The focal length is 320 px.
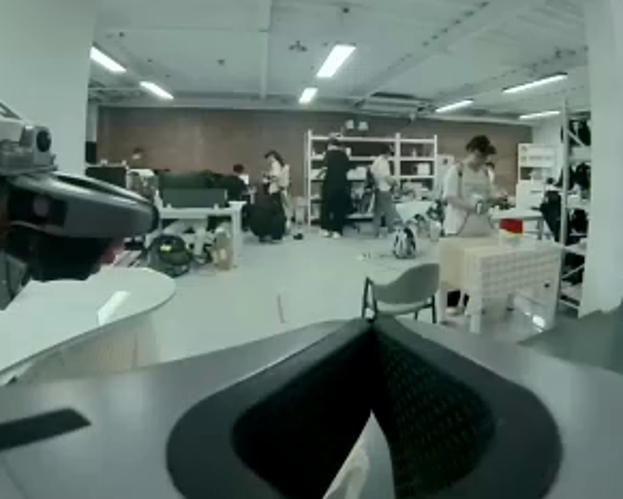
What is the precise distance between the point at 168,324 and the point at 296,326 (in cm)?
108.3

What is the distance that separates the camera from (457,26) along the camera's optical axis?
250.2 centimetres

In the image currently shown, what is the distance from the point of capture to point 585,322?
1.812m

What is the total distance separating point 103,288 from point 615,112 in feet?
9.518

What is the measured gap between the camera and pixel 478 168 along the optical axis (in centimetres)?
237.2

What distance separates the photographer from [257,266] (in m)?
4.152

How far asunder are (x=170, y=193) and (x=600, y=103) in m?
4.436

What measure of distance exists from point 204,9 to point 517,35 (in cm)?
336.3

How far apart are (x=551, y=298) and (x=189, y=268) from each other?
382.0 centimetres

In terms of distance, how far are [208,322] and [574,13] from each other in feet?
14.654

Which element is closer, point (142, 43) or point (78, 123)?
point (78, 123)

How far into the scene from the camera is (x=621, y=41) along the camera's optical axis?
1300 millimetres

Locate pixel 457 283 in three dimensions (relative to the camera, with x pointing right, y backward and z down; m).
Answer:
(1.042, -2.264, 0.286)

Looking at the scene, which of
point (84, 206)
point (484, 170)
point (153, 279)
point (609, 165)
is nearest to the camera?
point (84, 206)

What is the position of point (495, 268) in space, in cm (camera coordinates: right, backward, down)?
(121.5, -200.0, 17.9)

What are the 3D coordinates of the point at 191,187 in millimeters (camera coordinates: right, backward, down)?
(-1486, -3946, -708)

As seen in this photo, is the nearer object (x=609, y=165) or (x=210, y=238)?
(x=609, y=165)

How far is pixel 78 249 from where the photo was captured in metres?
0.214

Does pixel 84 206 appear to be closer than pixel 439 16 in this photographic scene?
Yes

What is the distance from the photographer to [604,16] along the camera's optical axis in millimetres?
1298

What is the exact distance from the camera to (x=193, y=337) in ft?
8.675

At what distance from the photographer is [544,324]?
7.667ft

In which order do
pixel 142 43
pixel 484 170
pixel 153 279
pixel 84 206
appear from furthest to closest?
1. pixel 142 43
2. pixel 484 170
3. pixel 153 279
4. pixel 84 206
